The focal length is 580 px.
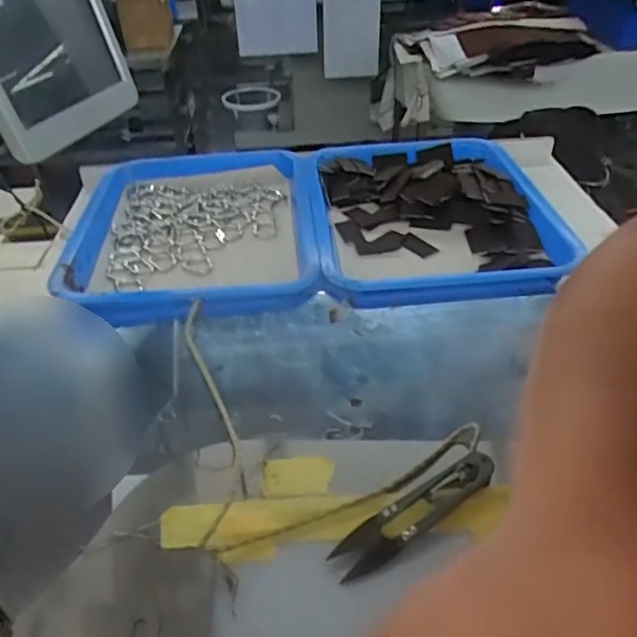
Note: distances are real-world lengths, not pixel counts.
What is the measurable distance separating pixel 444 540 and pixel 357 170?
17.55 inches

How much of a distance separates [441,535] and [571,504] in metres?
0.09

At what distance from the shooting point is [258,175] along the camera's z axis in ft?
2.16

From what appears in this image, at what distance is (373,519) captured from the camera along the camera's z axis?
0.30 m

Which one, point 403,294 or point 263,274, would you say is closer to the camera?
point 403,294

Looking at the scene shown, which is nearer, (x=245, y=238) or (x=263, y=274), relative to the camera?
(x=263, y=274)

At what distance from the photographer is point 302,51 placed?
2206mm

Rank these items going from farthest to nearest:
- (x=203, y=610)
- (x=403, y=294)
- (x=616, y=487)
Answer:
(x=403, y=294)
(x=203, y=610)
(x=616, y=487)

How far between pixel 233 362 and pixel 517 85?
1.89m

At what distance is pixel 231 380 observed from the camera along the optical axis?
1.291ft

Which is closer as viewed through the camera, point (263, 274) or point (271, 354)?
point (271, 354)

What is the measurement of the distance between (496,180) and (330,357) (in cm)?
31.0

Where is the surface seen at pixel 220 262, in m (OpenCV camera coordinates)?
(-0.092, -0.053, 0.546)

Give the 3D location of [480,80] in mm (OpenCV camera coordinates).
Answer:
(537, -788, 1940)

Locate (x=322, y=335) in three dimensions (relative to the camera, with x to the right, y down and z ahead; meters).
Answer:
(0.003, 0.013, 0.427)

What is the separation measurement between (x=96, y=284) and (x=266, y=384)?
23.3cm

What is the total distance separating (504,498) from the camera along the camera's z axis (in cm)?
31.5

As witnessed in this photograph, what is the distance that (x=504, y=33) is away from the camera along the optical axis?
1.89 metres

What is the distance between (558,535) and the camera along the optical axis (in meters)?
0.21

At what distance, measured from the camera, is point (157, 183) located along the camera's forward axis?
25.43 inches

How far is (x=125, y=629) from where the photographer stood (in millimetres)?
227

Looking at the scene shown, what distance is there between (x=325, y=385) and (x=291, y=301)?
4.01 inches

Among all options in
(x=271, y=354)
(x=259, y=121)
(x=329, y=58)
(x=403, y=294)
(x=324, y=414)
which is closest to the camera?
(x=324, y=414)
